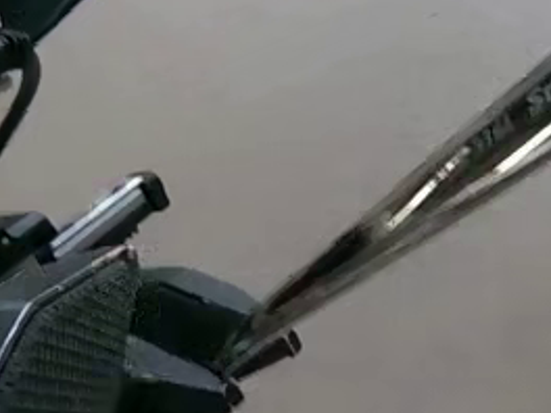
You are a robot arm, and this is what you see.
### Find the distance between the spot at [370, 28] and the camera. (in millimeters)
331 mm.

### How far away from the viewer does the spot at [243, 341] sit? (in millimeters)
169 mm.

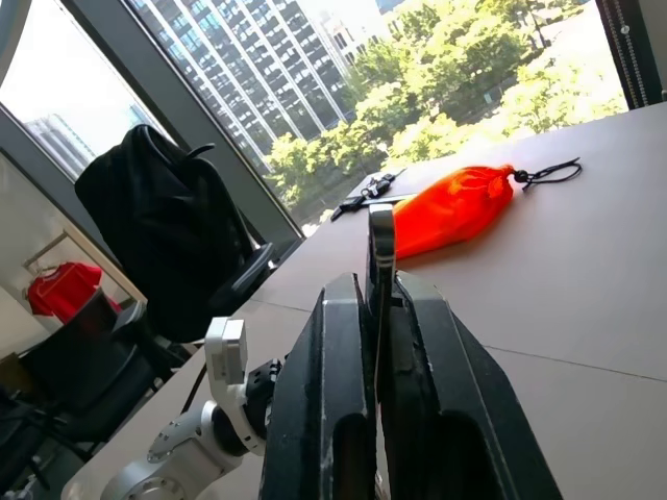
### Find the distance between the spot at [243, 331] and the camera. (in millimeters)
324 mm.

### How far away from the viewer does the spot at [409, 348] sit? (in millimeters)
69 mm.

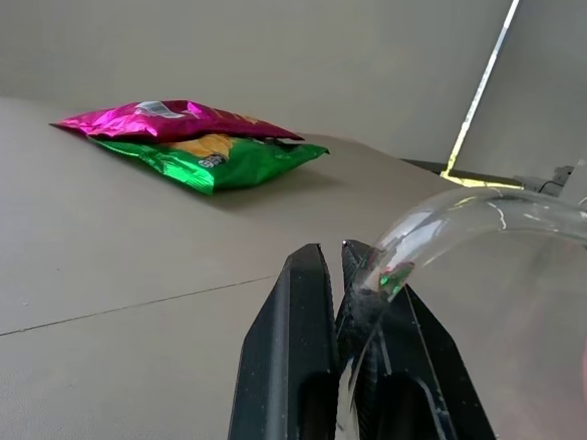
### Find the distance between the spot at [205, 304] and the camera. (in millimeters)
186 mm.

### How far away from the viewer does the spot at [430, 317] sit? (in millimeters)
70 mm.

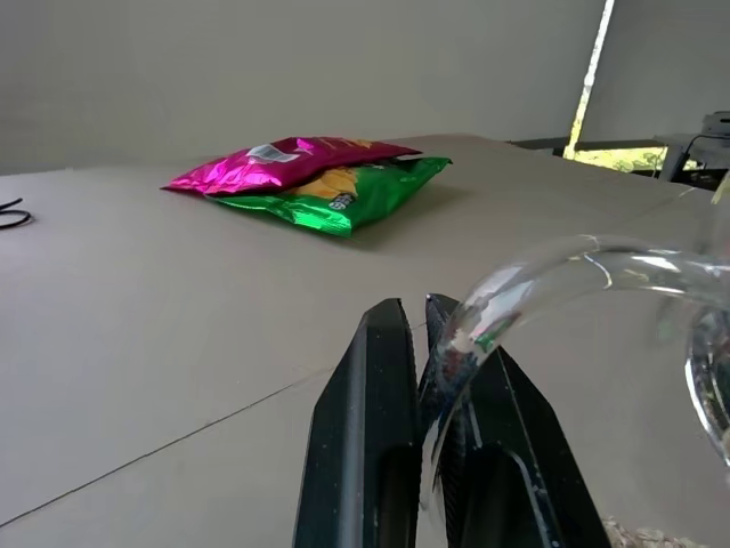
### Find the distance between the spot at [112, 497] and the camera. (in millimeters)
144 mm.

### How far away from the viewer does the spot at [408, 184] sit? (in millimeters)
417 mm.

